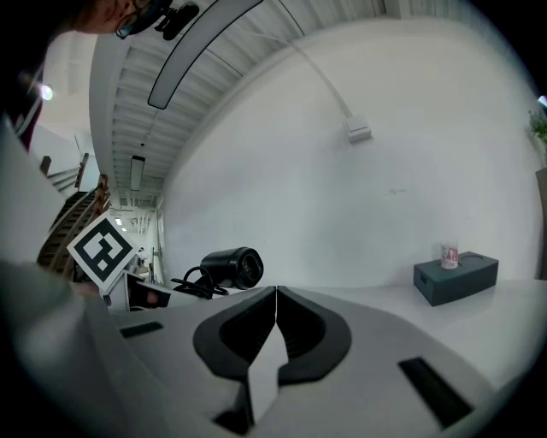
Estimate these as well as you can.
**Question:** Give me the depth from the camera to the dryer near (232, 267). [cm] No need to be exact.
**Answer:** 18 cm

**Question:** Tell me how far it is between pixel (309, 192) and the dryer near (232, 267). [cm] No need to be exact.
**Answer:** 43 cm

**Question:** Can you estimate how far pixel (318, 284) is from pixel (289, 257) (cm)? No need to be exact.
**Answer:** 17 cm

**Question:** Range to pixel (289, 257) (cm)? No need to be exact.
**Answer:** 55 cm

